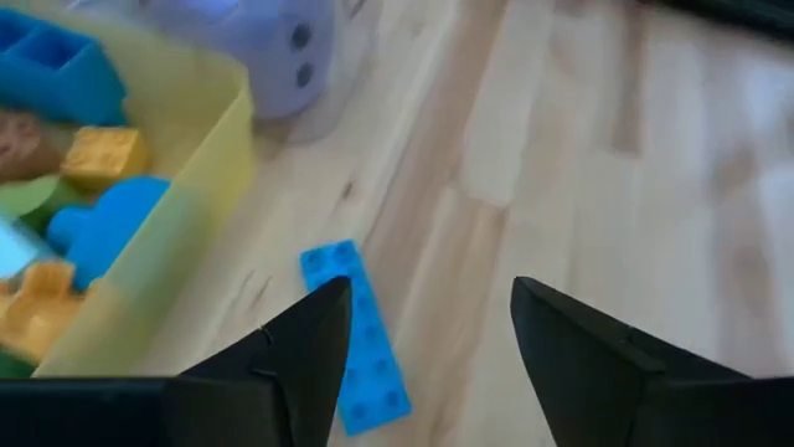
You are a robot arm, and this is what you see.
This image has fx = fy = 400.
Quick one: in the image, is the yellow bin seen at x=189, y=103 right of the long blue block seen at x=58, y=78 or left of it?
right

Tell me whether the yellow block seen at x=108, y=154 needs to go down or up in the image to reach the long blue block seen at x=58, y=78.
up

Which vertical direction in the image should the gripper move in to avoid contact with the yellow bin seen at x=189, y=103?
down

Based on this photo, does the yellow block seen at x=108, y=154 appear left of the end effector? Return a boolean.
true

